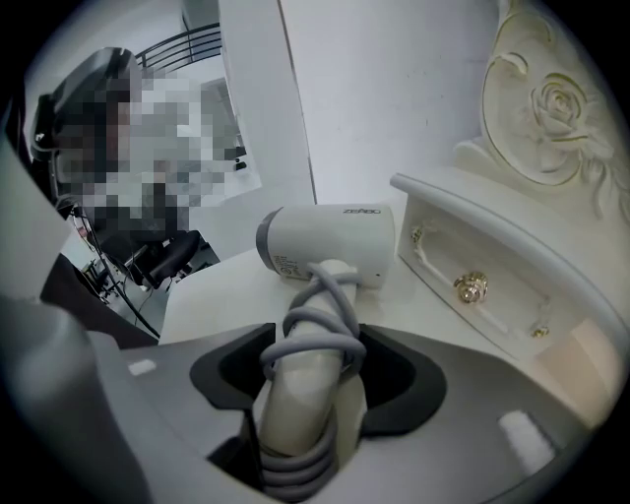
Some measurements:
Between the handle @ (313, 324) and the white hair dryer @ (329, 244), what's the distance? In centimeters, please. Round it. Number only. 6
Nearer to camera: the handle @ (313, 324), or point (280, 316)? handle @ (313, 324)
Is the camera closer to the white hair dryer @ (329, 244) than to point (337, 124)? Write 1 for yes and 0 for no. 1
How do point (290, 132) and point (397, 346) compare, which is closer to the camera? point (397, 346)
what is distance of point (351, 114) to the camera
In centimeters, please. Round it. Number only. 29
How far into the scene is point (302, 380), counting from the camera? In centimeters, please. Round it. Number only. 6
